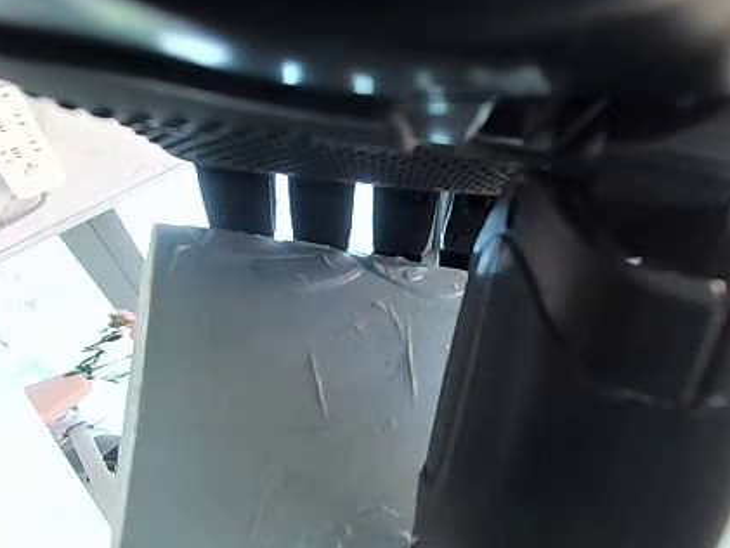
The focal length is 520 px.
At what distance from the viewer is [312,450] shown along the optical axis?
99mm

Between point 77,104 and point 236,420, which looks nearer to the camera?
point 77,104

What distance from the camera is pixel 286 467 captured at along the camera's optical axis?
0.323ft

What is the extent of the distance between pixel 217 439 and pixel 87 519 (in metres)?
0.478

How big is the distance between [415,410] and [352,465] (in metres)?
0.016

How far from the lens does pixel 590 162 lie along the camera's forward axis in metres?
0.051

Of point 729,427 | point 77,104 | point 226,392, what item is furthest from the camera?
point 226,392

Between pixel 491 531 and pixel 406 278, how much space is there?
5.7 centimetres

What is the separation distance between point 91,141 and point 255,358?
0.784m

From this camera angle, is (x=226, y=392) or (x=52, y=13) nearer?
(x=52, y=13)

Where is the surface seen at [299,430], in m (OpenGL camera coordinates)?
(-0.012, -0.030, -0.099)

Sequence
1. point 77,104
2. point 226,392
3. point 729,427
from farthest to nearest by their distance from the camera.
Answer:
point 226,392
point 77,104
point 729,427

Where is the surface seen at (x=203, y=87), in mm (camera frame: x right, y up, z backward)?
(-16, 19, -59)

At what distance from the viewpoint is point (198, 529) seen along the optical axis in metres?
0.095

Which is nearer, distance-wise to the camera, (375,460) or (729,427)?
(729,427)

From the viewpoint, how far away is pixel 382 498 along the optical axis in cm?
9.8

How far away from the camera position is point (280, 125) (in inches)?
2.43

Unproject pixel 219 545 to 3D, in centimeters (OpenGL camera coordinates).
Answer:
(-2.6, -4.9, -9.5)

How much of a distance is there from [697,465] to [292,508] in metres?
0.073

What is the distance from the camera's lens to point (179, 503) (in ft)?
0.311

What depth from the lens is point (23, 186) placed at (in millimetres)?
749

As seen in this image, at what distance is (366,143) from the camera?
62 mm
